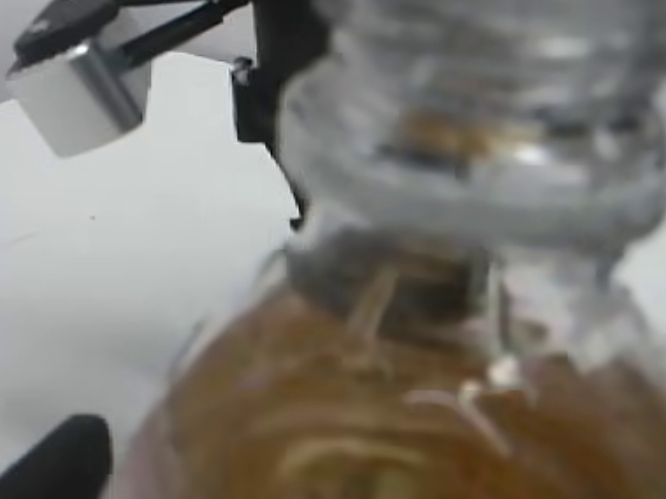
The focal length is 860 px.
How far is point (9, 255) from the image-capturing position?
0.43 metres

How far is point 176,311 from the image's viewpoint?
0.40m

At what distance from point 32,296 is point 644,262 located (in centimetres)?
33.3

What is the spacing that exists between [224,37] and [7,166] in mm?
282

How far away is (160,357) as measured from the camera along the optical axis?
0.37 m

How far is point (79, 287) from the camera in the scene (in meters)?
0.41

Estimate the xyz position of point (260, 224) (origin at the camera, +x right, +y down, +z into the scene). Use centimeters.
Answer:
(-4.0, -1.4, 48.5)

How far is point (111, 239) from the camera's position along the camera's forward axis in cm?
45.1

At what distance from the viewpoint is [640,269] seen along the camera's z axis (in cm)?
49.0

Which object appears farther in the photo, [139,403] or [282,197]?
[282,197]

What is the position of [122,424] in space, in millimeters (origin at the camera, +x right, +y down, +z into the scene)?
(-79, 66, 330)

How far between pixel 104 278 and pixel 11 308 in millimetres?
46

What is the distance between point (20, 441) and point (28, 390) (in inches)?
1.12

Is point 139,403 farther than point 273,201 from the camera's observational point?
No

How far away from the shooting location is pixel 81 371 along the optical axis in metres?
0.36

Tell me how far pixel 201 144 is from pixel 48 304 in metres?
0.21

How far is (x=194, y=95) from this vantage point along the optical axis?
2.158 feet

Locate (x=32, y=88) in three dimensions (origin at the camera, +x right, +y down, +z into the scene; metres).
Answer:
(-0.081, -0.043, 0.234)

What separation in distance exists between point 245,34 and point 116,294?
0.38 meters

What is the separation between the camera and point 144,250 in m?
0.45
